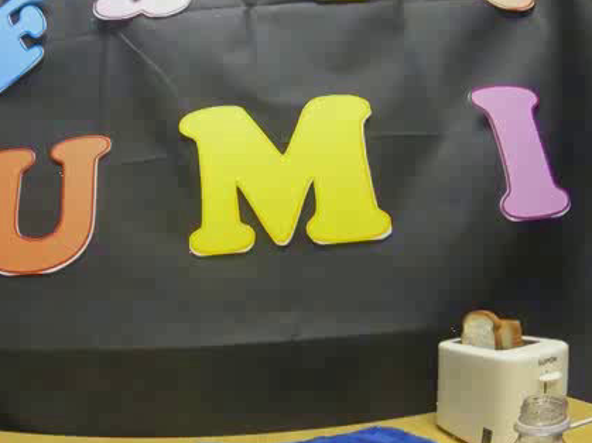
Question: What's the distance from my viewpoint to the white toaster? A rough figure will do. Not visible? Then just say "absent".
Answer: 48 cm from the camera.

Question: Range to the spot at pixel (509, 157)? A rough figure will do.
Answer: The depth is 76 cm.

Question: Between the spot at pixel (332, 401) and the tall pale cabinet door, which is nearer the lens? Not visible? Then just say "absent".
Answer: absent

